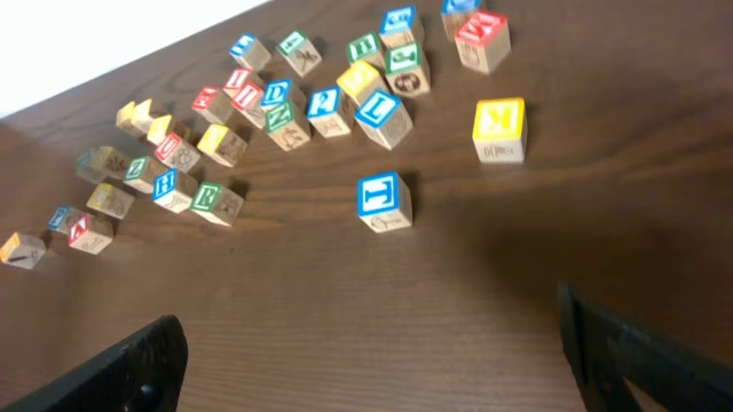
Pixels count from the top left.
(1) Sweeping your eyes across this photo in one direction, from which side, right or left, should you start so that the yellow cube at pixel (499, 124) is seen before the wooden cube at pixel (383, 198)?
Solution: right
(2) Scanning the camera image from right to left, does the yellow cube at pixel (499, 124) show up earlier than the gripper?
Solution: yes
